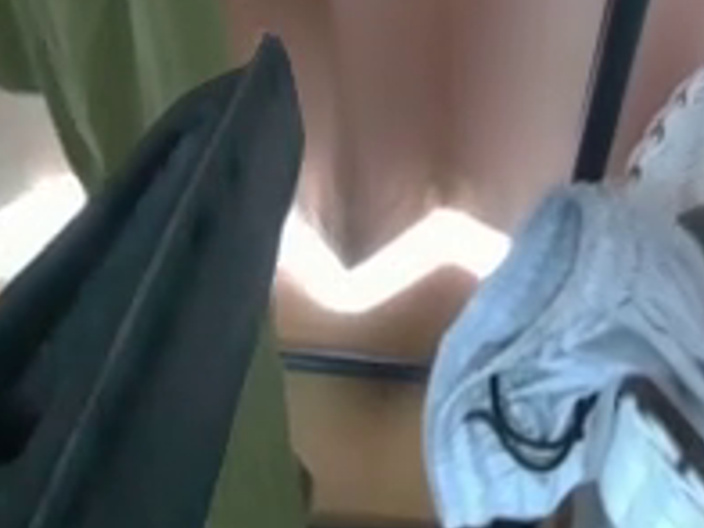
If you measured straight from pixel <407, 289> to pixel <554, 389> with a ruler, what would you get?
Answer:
51.6 centimetres
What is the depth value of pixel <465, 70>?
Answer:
101.4 centimetres
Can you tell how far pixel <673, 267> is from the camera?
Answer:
58.4 centimetres
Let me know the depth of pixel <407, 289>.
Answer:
112.7 centimetres
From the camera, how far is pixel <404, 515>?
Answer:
103.1 centimetres
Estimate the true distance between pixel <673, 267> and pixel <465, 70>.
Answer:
46.7 centimetres
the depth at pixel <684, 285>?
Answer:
58.7 centimetres
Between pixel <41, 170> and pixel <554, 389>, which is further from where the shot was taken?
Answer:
pixel <41, 170>
